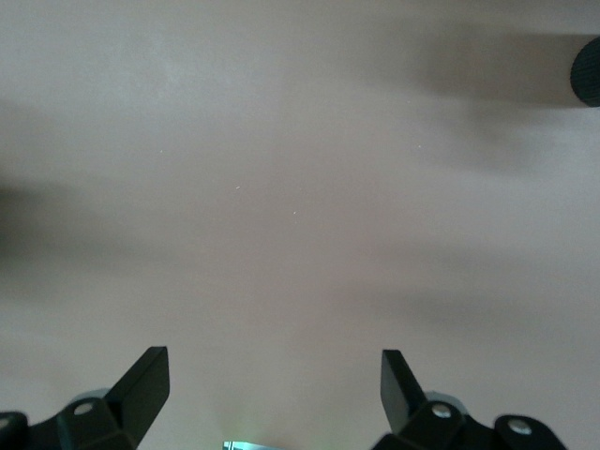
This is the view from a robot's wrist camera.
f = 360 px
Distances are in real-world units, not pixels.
I'd like to know the distance between the spot at (25,206) and the spot at (17,142).
roughly 0.104 metres
depth of the spot at (411,75)
roughly 0.519 metres
From the camera, how far is the spot at (23,129)?
roughly 0.563 metres
What's the camera depth reading for the spot at (352,25)?
roughly 0.508 metres
So how far away from us is the spot at (17,142) in this picture?
roughly 0.568 metres
Find the depth of the spot at (25,206).
roughly 0.592 metres
Estimate the camera's range to the spot at (324,365).
roughly 0.632 metres
The spot at (528,352) is how far from the spot at (411,75)?
roughly 0.495 metres
